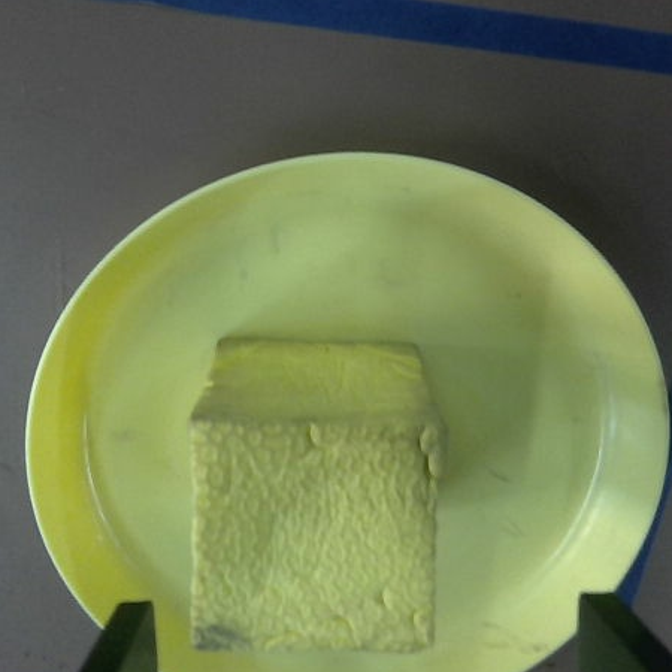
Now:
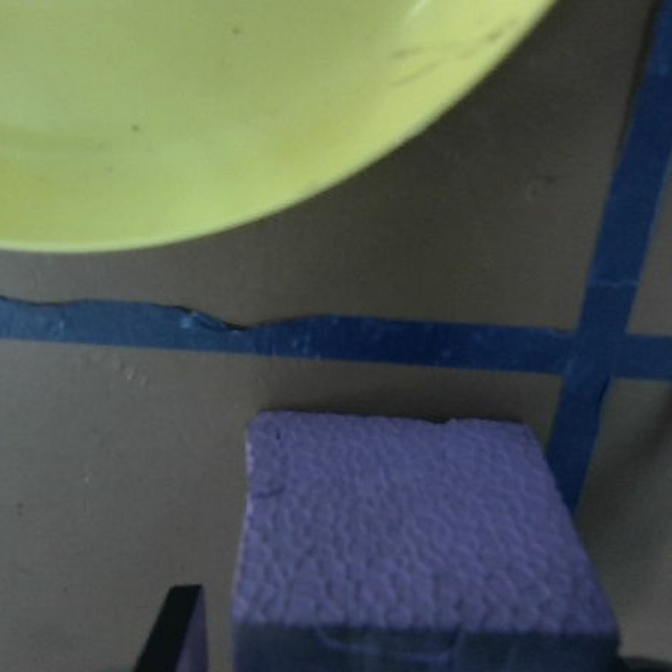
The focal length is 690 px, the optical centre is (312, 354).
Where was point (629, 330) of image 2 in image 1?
out of view
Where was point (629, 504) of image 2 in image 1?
out of view
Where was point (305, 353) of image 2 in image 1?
out of view
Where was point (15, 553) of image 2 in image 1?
out of view
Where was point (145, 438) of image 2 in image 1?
out of view
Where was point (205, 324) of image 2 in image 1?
out of view
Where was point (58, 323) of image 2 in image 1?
out of view
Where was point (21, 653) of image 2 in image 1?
out of view
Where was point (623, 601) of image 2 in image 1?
out of view
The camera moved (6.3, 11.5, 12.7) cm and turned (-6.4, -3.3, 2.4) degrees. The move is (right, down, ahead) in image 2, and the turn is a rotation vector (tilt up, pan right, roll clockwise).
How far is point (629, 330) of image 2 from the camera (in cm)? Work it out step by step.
Match in image 1: out of view, so can't triangulate
Depth ~ 14.1 cm
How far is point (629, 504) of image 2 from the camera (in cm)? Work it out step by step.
Match in image 1: out of view, so can't triangulate
Depth ~ 15.9 cm
